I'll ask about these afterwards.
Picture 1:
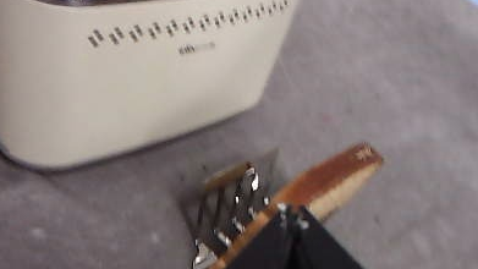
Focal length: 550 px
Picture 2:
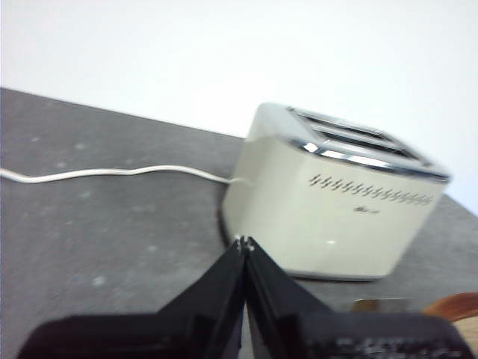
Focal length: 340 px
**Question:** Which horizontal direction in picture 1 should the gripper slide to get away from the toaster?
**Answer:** Right.

